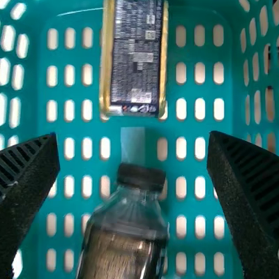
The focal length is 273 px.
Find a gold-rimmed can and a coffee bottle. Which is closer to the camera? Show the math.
Gold-rimmed can: pixel (135, 54), depth ≈ 21.9 cm
Coffee bottle: pixel (122, 249), depth ≈ 19.4 cm
Depths: 19.4 < 21.9
Answer: coffee bottle
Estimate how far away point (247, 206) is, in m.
0.087
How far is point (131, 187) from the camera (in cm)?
21.4
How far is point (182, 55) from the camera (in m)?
0.254
